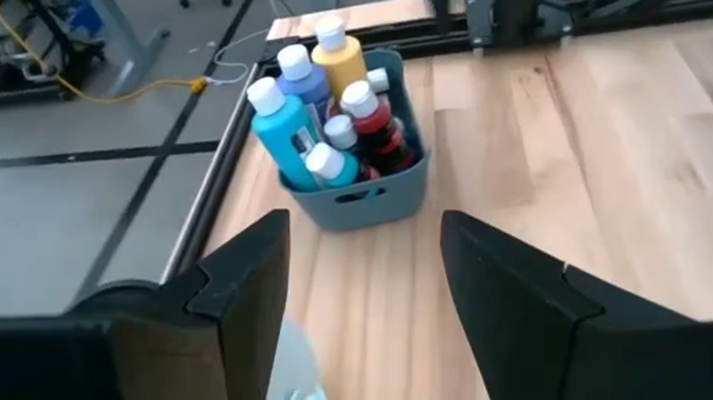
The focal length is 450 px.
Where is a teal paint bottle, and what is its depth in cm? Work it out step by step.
Pixel: (283, 126)
Endpoints: (268, 148), (310, 119)
Apparent span = √((310 − 268)² + (148 − 119)²) = 51 px
Real span ≈ 4.5 cm
Distance = focal length × real span / apparent span = 450 × 4.5 / 51 = 39.7 cm
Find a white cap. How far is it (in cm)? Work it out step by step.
Pixel: (264, 94)
Endpoints: (256, 81), (275, 112)
Apparent span = √((275 − 256)² + (112 − 81)²) = 36 px
Real span ≈ 3.1 cm
Distance = focal length × real span / apparent span = 450 × 3.1 / 36 = 38.8 cm
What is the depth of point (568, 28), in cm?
55.5
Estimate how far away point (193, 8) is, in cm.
320.8
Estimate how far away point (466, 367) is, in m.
0.337
